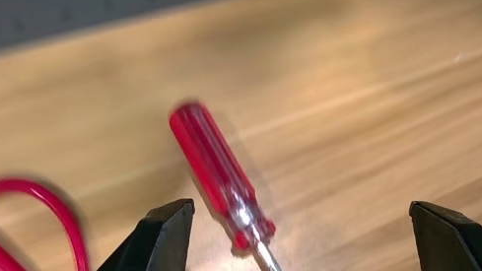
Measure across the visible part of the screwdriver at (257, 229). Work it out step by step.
Real size ≈ 2.4 cm
Edge pixels: (232, 245), (273, 221)
Apparent size = √((273 − 232)² + (245 − 221)²) = 48 px
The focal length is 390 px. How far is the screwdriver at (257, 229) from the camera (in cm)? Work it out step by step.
Distance from the camera = focal length × real size / apparent size = 390 × 2.4 / 48 = 19.5 cm
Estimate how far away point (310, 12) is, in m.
0.26
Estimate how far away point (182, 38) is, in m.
0.24
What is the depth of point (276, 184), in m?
0.22
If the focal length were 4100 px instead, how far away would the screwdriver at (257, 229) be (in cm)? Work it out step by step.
Distance from the camera = focal length × real size / apparent size = 4100 × 2.4 / 48 = 205.0 cm
